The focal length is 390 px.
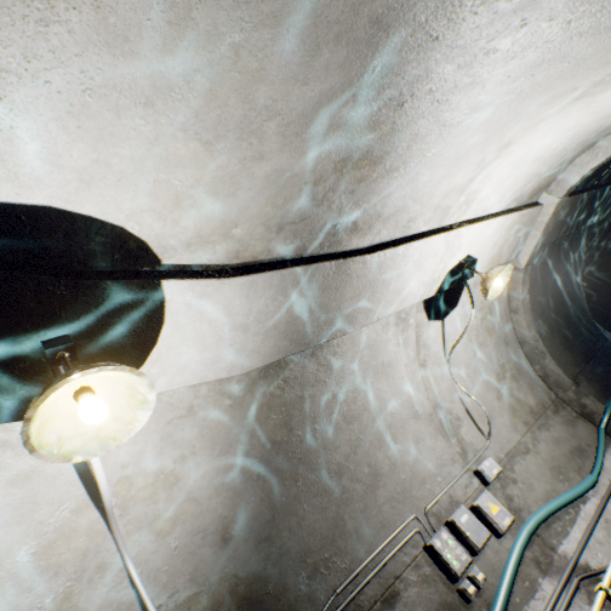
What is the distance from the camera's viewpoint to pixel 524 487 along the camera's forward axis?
451 cm

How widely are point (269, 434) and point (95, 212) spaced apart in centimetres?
228

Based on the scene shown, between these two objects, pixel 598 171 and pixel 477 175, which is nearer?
pixel 477 175

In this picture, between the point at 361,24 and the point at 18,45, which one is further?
the point at 361,24

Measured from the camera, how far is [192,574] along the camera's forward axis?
2648mm

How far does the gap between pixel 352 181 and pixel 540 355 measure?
515 centimetres

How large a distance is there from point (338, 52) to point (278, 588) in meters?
3.54

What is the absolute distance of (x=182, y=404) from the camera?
8.88ft

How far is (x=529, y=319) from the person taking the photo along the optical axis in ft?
20.1

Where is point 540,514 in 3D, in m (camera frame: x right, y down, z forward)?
(2.64, 2.35, 4.10)

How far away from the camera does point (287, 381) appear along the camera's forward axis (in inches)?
133

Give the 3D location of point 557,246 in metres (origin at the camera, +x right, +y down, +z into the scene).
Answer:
(4.81, -1.10, 7.31)

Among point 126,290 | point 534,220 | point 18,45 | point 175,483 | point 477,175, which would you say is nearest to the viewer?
point 18,45

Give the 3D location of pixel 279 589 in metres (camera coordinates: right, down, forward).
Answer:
(-0.21, 2.29, 2.97)

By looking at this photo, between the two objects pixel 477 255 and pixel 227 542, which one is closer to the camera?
pixel 227 542

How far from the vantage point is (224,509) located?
9.67ft

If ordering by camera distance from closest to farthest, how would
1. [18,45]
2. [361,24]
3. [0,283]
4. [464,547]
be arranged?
[18,45], [361,24], [0,283], [464,547]

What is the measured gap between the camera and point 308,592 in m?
3.08

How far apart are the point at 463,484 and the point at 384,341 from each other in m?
1.96

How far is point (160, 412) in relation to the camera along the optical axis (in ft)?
8.52

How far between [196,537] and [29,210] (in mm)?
2390

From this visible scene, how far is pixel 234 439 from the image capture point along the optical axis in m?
3.08

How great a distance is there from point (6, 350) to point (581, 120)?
15.1ft
